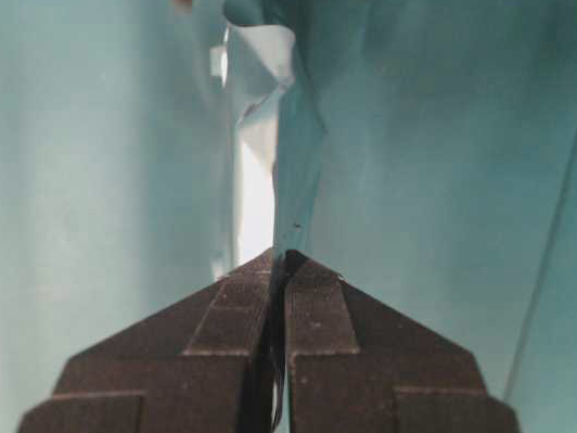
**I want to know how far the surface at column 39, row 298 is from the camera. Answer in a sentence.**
From where the picture was taken, the surface at column 39, row 298 is about 317 millimeters away.

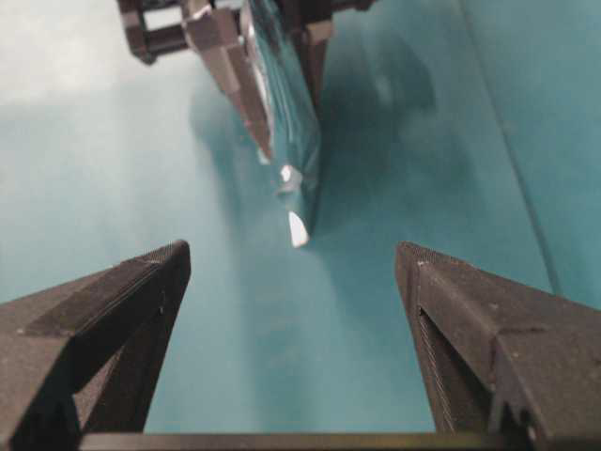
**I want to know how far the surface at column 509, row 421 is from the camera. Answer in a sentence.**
From where the picture was taken, the surface at column 509, row 421 is about 89 millimeters away.

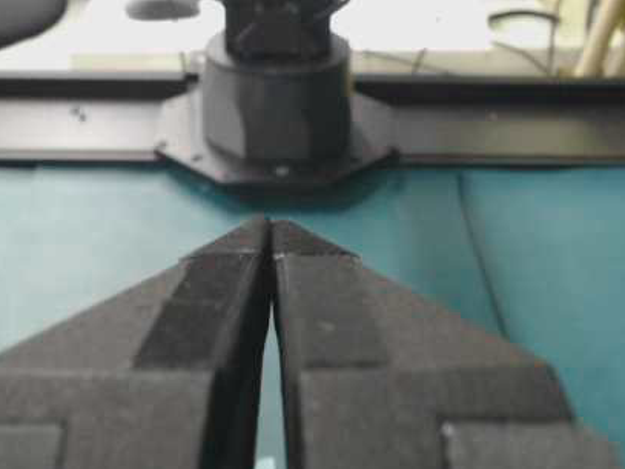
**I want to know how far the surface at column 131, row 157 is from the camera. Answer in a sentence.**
From where the picture was taken, the surface at column 131, row 157 is about 775 millimeters away.

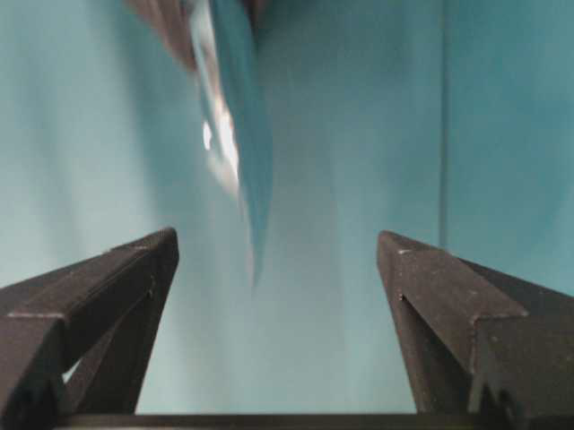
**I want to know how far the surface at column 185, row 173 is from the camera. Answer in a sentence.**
From where the picture was taken, the surface at column 185, row 173 is about 358 millimeters away.

